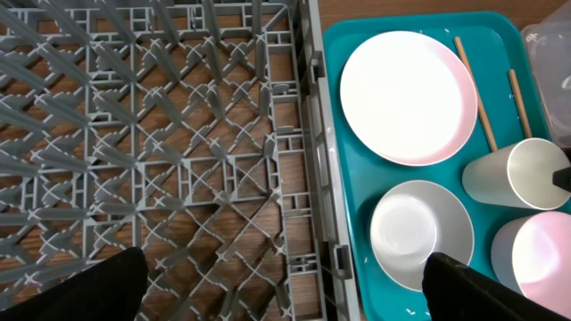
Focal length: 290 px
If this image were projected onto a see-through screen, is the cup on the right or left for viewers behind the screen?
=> left
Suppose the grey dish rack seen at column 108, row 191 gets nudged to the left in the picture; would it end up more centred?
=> no
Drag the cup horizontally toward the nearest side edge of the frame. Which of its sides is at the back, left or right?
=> left
